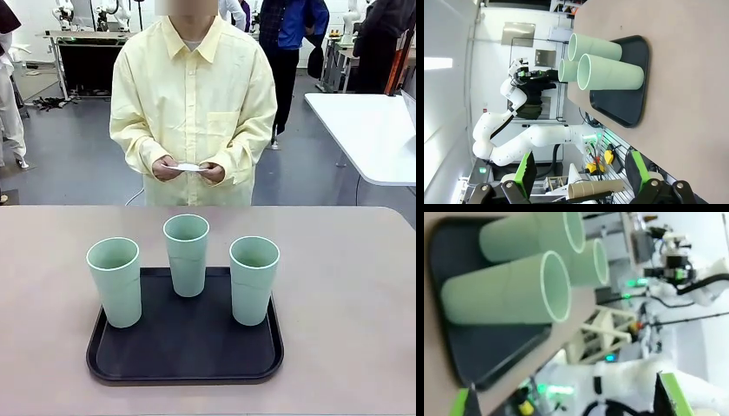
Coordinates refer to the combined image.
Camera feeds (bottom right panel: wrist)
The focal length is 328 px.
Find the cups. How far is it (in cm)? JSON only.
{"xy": [509, 290], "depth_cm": 37.9}
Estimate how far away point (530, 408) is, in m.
0.804
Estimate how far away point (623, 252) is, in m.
2.708
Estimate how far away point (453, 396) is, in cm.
42.3
